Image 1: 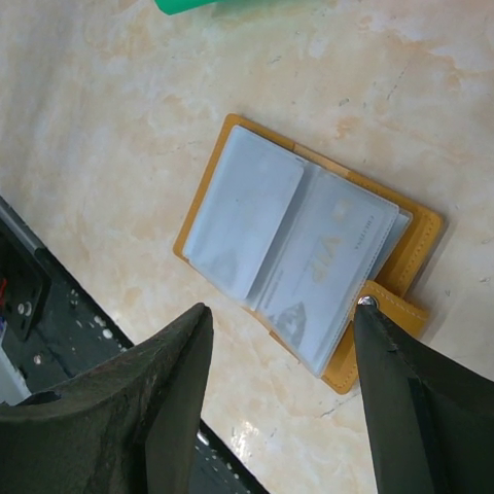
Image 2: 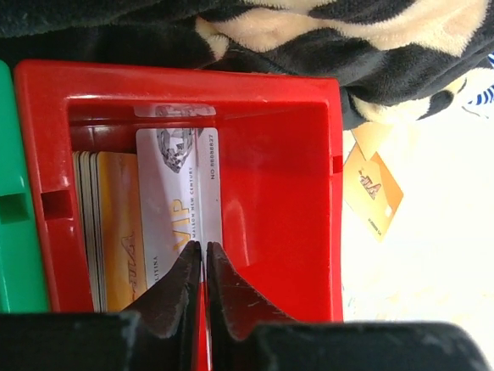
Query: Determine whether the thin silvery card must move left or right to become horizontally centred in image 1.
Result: left
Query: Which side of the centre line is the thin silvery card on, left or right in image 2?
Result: left
